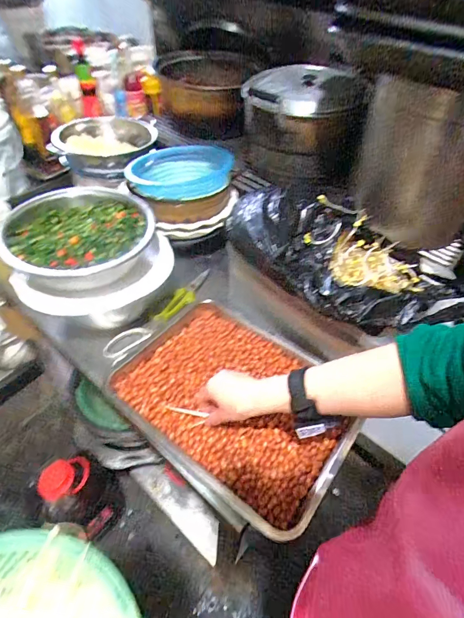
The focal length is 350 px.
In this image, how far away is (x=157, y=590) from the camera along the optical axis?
1.087m

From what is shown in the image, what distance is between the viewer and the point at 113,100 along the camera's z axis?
48.13 inches

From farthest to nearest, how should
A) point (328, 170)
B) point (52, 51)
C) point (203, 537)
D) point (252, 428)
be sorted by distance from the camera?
point (52, 51) → point (203, 537) → point (328, 170) → point (252, 428)

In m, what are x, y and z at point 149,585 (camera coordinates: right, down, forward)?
(-0.254, 0.849, 1.090)

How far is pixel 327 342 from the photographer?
631 mm

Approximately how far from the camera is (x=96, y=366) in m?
0.705

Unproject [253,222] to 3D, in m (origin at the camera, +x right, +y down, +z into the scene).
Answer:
(0.035, -0.142, 0.582)

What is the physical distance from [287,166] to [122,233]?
0.440m

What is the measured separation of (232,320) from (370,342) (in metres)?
0.284

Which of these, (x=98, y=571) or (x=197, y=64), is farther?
(x=197, y=64)

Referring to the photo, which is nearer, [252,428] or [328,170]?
[252,428]

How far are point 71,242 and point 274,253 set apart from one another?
1.146ft

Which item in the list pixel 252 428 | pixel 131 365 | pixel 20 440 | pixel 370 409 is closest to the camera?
pixel 370 409

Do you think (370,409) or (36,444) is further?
(36,444)

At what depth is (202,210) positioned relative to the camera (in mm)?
796

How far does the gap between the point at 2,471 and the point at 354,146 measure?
5.390 ft

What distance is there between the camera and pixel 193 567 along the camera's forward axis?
1127 mm

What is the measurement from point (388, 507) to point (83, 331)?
1.995 feet

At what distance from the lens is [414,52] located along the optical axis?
1.537 ft

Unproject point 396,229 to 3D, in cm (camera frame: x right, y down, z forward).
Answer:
(34.9, -16.8, 75.1)

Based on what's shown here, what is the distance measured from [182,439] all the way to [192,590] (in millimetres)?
851

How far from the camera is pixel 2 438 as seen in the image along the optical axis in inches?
53.52

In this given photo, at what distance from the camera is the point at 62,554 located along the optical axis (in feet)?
1.073
